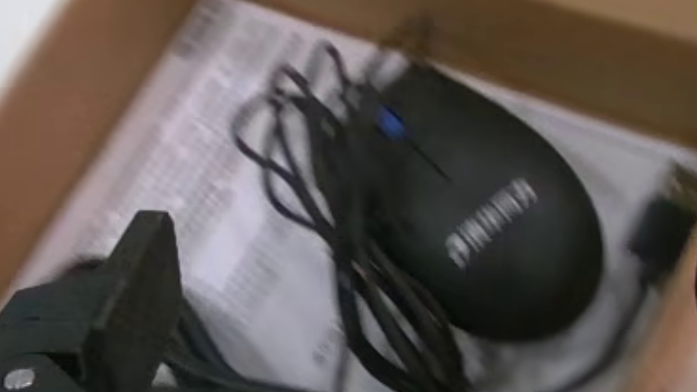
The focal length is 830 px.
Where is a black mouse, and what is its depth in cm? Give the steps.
Position in the image: (485, 224)
Opposite edges: (376, 104), (579, 313)
Apparent size = √((579 − 376)² + (313 − 104)²) = 291 px
Physical size ≈ 9.1 cm
Depth = focal length × physical size ÷ apparent size = 830 × 9.1 ÷ 291 = 26.0 cm
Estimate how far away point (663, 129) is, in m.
0.28
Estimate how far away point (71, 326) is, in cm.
11.1
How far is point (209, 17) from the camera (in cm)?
36.5
